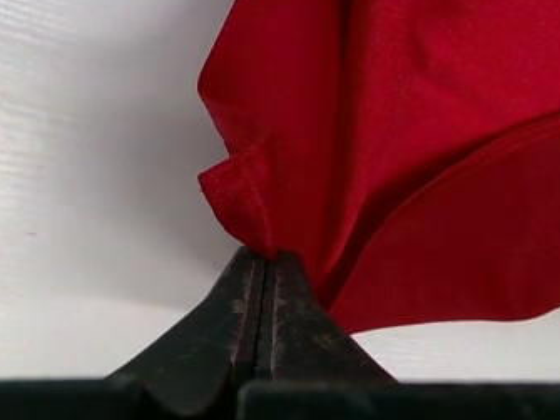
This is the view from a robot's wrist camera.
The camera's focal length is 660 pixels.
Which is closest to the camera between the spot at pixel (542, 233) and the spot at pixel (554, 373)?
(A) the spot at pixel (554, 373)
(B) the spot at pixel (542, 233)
(B) the spot at pixel (542, 233)
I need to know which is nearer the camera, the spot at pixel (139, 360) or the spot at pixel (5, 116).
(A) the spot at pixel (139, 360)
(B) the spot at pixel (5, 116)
(A) the spot at pixel (139, 360)
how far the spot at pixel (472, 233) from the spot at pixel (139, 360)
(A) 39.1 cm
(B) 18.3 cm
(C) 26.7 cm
(B) 18.3 cm
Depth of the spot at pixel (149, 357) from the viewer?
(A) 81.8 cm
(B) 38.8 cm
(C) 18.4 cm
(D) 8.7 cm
(D) 8.7 cm
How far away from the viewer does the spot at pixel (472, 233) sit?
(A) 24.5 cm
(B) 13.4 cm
(A) 24.5 cm
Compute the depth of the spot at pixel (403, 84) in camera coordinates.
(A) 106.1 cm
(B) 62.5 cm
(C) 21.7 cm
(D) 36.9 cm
(C) 21.7 cm
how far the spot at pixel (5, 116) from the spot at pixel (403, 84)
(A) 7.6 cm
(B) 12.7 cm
(B) 12.7 cm
